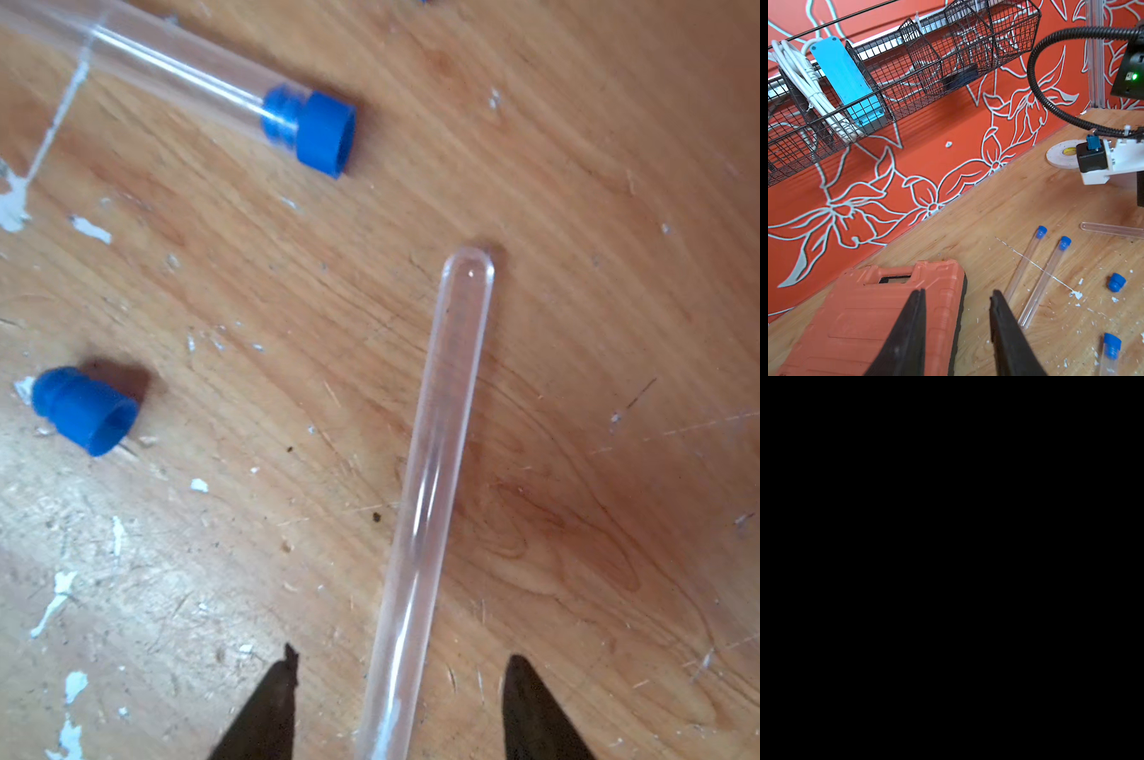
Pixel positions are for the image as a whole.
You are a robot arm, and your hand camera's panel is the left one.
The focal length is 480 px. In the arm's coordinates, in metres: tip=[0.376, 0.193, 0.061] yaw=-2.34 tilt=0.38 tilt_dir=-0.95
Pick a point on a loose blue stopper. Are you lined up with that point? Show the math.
Loose blue stopper: at (86, 408)
Where the gripper would land: (393, 584)
Offset right in the image ≈ -0.078 m
Offset up in the image ≈ 0.049 m
Image right, in the arm's axes = (cos(yaw), sin(yaw)) = (cos(-2.34), sin(-2.34)) = (-0.696, -0.718)
Image up, in the arm's axes = (-sin(yaw), cos(yaw)) = (0.718, -0.696)
Move = offset right × image right + offset up × image up = -0.078 × (-0.696, -0.718) + 0.049 × (0.718, -0.696) = (0.089, 0.022) m
Target = tip + move = (0.376, 0.193) + (0.089, 0.022) = (0.465, 0.215) m
Length of the move = √(0.089² + 0.022²) = 0.092 m
Lined up (within 0.02 m)? 0.092 ≥ 0.02, so no
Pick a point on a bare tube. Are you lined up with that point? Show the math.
Bare tube: at (443, 441)
Where the gripper would land: (393, 584)
Offset right in the image ≈ 0.013 m
Offset up in the image ≈ 0.040 m
Image right, in the arm's axes = (cos(yaw), sin(yaw)) = (cos(-2.34), sin(-2.34)) = (-0.696, -0.718)
Image up, in the arm's axes = (-sin(yaw), cos(yaw)) = (0.718, -0.696)
Move = offset right × image right + offset up × image up = 0.013 × (-0.696, -0.718) + 0.040 × (0.718, -0.696) = (0.020, -0.037) m
Target = tip + move = (0.376, 0.193) + (0.020, -0.037) = (0.396, 0.156) m
Length of the move = √(0.020² + (-0.037)²) = 0.042 m
Lined up (within 0.02 m)? 0.042 ≥ 0.02, so no
